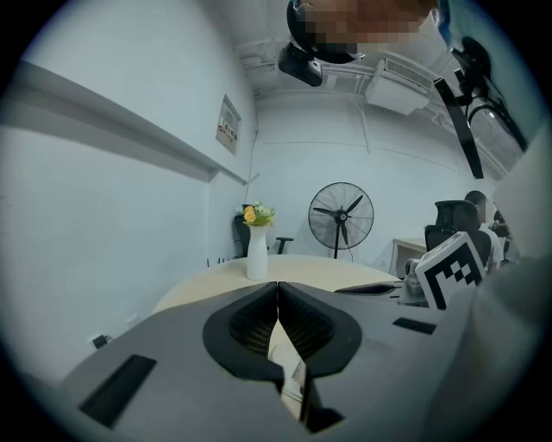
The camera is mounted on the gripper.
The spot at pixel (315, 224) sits 1.5 meters from the camera.
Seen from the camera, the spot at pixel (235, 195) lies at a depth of 1.6 meters.
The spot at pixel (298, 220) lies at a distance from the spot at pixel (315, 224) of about 0.4 meters.
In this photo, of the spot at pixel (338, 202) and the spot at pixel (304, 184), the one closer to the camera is the spot at pixel (338, 202).
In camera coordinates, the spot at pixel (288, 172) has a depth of 1.9 meters.
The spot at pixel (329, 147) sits 1.8 meters from the camera.
